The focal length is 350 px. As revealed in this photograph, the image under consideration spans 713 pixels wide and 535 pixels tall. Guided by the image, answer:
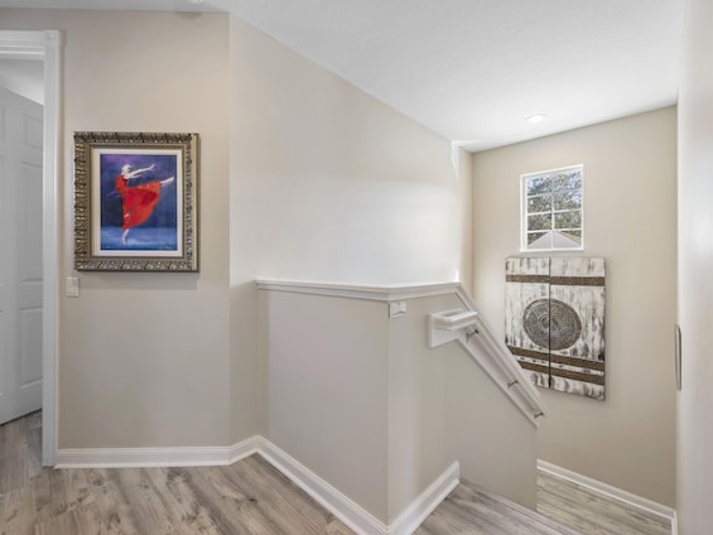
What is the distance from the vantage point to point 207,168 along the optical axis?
201cm

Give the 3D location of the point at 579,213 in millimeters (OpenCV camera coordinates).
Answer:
(2392, -574, 3674)

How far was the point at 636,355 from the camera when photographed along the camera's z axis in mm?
3265

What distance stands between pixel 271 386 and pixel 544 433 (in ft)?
10.9

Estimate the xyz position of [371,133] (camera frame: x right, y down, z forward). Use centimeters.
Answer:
(14, -119, 306)

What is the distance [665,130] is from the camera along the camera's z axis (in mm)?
3128

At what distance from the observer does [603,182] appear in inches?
137

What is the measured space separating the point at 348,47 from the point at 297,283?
168 centimetres

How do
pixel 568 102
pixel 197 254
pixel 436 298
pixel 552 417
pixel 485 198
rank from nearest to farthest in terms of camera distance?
pixel 436 298
pixel 197 254
pixel 568 102
pixel 552 417
pixel 485 198

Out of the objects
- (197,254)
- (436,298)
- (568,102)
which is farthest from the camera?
(568,102)

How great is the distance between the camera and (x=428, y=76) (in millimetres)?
2707

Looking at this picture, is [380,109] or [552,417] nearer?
[380,109]

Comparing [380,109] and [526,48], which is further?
[380,109]

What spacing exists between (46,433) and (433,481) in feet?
6.91

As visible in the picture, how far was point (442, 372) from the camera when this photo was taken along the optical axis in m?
1.73

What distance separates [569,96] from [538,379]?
9.33ft

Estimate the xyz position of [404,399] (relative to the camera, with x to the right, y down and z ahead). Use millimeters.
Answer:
(206, 564, 1480)

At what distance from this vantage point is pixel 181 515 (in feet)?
5.21

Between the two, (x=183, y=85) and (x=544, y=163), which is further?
(x=544, y=163)

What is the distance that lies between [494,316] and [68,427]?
13.4ft

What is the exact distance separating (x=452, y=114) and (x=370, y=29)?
4.89 ft

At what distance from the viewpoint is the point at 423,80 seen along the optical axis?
2.77 m

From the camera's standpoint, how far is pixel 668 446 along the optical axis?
308 centimetres
